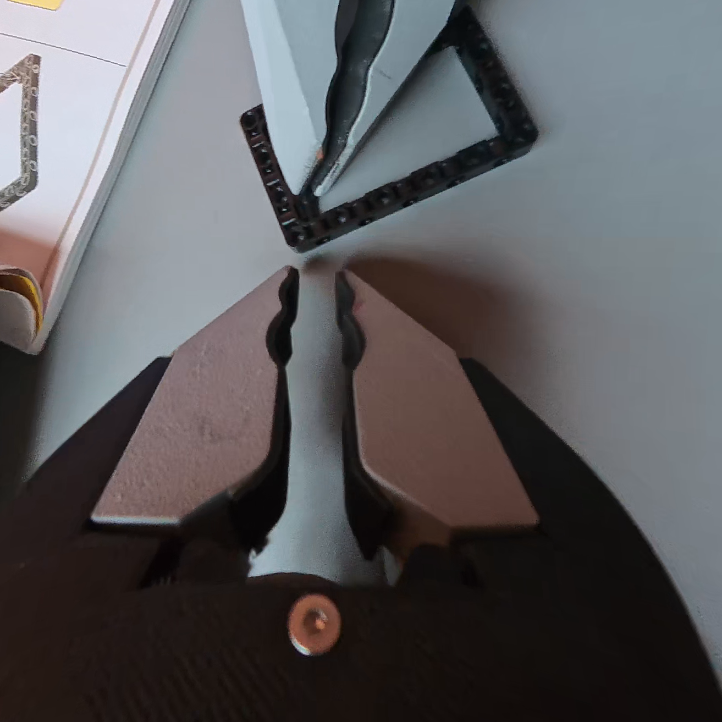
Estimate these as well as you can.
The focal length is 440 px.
Which is closest to the camera between the spot at pixel (393, 12) and the spot at pixel (620, 272)?
spot at pixel (393, 12)
The spot at pixel (660, 485) closer than 80 millimetres to the lens?
No
how far between the spot at pixel (123, 329) and the spot at pixel (620, 272)
Measure in mm. Leave out the unit.
172
need distance the spot at pixel (660, 485) to the spot at pixel (17, 18)
Measure in mm. Leave out the unit.
296
What is the distance between the spot at pixel (472, 82) and the spot at pixel (393, 12), measured point to point in mm? Leave out the unit.
48
I'd like the distance from the camera to the spot at pixel (17, 18). Measure in mm. Leave out the unit.
161
